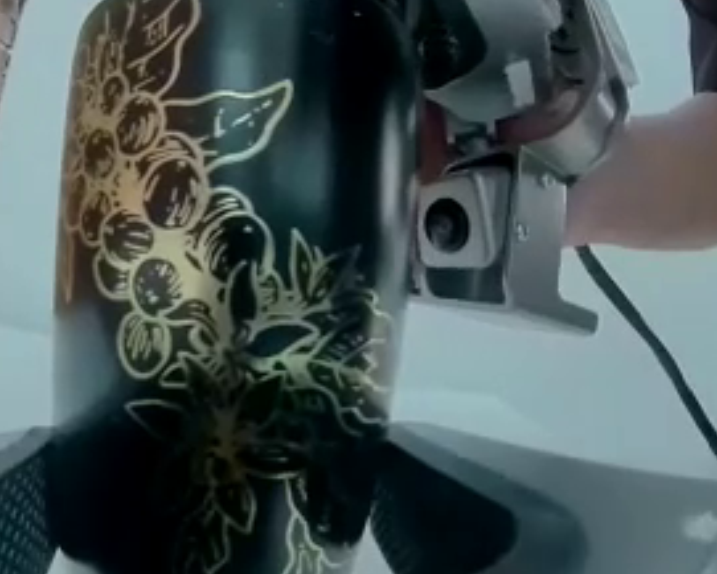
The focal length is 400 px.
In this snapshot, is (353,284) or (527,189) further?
(527,189)

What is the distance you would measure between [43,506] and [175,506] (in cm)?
4.6

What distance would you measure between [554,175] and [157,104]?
4.77 inches

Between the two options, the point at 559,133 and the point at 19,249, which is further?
the point at 19,249

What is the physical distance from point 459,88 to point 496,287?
0.062 m

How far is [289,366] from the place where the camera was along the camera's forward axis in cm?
8.1

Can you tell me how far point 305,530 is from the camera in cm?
8.9

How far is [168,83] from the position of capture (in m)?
0.069

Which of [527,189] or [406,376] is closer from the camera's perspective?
[527,189]

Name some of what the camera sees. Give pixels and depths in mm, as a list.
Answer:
- black travel cup [231, 363]: 77 mm

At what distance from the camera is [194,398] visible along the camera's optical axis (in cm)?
7.6

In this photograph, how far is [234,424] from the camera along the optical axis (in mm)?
78

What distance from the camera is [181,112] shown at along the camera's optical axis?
0.070 metres

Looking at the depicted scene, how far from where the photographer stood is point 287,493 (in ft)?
0.278

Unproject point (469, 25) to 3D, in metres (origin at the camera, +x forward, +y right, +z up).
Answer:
(0.094, 0.032, 0.064)

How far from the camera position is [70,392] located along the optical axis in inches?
3.10

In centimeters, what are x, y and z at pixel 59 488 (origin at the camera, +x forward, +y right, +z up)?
(8.4, -7.5, -5.9)

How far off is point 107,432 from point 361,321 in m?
0.062
